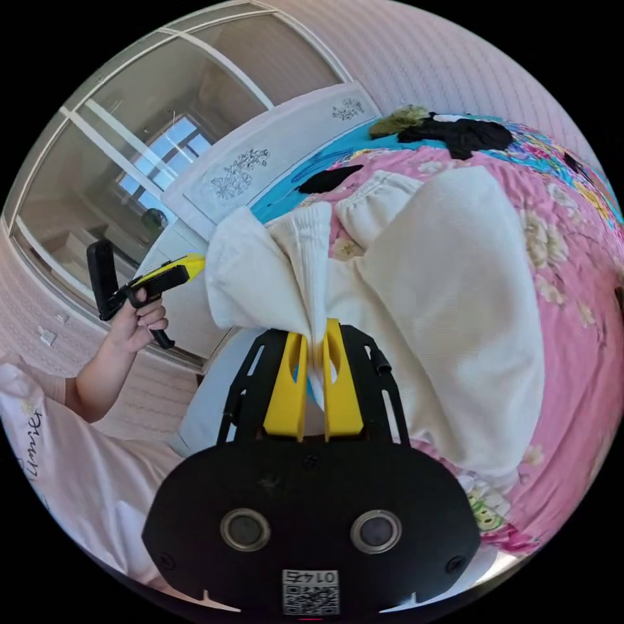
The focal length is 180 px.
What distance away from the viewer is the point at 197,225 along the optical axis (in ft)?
2.589

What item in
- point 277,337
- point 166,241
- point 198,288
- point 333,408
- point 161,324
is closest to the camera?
point 333,408

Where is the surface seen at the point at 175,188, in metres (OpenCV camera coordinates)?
(-0.718, -0.681, 0.635)

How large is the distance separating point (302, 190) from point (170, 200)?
27.72 inches

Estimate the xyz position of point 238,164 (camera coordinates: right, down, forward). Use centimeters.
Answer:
(-40.8, -83.7, 72.9)

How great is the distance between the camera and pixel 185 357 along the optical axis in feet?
4.339

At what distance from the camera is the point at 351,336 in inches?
3.96

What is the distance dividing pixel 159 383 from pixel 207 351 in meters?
0.473

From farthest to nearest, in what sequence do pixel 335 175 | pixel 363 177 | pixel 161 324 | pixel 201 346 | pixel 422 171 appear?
pixel 201 346 > pixel 335 175 > pixel 363 177 > pixel 422 171 > pixel 161 324

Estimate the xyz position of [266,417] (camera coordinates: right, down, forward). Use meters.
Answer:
(-0.018, 0.037, 0.062)

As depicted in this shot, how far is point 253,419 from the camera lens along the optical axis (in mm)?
60

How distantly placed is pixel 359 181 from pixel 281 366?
595 millimetres

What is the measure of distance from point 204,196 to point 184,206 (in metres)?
0.120

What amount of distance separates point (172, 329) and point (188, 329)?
0.404 ft

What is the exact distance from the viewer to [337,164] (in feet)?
2.143

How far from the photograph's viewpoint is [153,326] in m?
0.231

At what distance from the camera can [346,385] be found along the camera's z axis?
7.4cm

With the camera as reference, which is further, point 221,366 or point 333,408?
point 221,366

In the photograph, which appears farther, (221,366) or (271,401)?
(221,366)

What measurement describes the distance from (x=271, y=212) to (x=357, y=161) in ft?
1.416

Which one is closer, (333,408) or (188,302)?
(333,408)

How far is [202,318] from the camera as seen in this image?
118.5 cm

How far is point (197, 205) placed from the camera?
0.742 m
